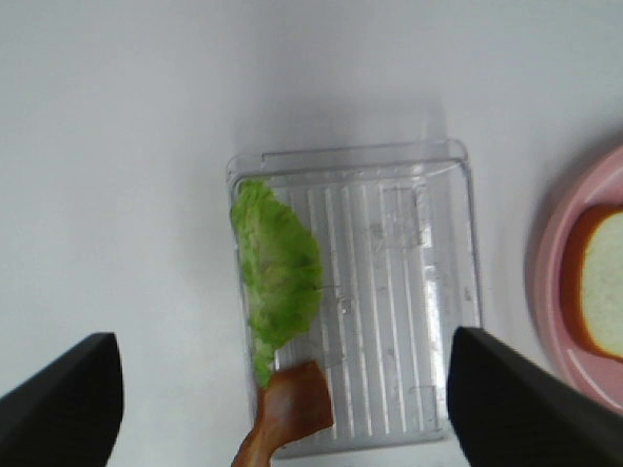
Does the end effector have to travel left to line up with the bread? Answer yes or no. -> No.
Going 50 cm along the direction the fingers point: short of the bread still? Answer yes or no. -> No.
